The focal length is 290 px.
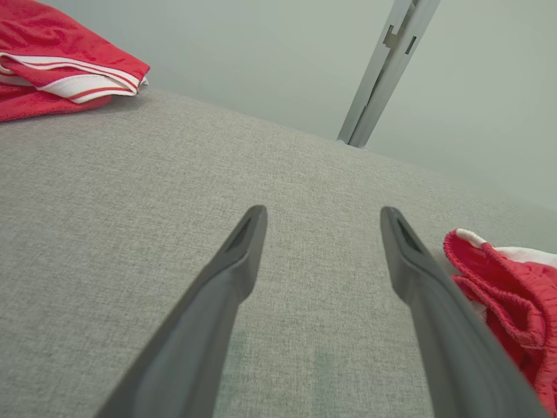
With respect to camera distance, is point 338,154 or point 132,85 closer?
point 132,85

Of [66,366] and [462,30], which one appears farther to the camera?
[462,30]

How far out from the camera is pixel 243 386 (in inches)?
5.58

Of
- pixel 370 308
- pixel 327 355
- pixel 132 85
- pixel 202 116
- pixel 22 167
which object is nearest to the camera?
pixel 327 355

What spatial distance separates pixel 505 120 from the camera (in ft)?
2.008

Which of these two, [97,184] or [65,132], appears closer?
[97,184]

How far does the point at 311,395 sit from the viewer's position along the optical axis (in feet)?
0.473

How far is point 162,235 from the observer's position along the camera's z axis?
0.628 feet

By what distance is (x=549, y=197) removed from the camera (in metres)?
0.756

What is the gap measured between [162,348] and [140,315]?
11.0cm

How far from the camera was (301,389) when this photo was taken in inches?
5.72

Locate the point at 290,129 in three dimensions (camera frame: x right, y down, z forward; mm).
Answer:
(18, -107, 377)

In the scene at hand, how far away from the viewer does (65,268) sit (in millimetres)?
164

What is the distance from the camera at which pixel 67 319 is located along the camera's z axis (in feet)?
0.483

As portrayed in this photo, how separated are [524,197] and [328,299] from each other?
928 mm

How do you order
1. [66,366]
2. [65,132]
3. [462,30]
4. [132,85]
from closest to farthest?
[66,366], [65,132], [132,85], [462,30]

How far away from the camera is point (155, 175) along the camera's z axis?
0.230 m

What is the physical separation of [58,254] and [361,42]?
0.589 meters

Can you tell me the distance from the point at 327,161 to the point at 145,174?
185mm

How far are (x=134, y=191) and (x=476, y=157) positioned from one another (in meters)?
0.798

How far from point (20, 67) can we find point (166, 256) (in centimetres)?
20.8

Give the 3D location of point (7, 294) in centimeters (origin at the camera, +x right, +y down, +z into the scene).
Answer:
(-13.2, 4.2, 14.9)

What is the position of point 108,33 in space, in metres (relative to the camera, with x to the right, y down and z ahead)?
(-0.327, -0.339, 0.562)
